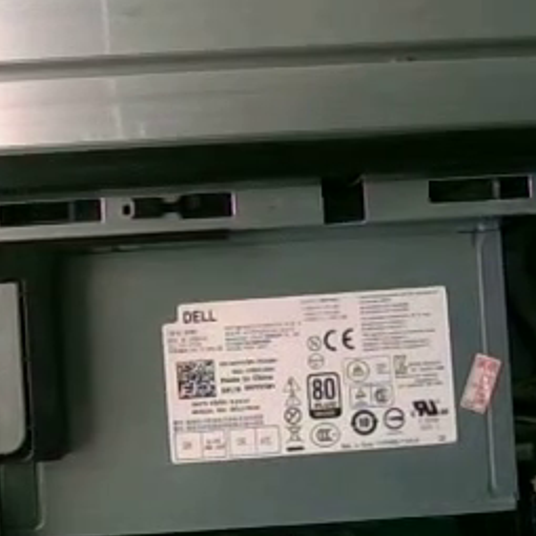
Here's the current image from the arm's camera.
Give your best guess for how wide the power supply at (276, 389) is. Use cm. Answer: About 7.8 cm
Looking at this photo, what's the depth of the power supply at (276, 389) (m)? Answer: About 0.223 m
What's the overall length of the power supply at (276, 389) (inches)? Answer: About 4.5 in
